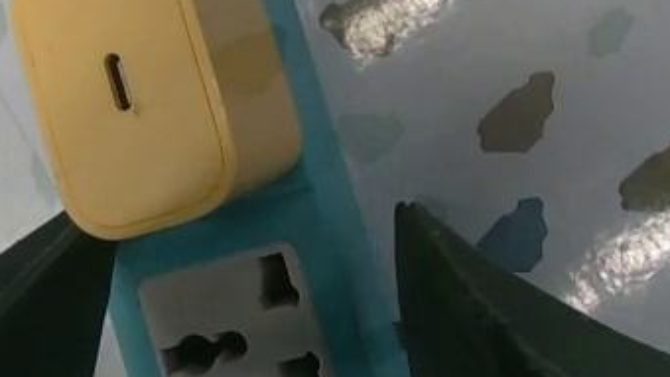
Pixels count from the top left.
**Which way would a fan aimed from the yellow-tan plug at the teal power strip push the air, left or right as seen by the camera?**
right

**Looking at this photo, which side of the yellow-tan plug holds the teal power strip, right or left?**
right

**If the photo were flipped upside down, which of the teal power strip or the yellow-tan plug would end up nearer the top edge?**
the teal power strip

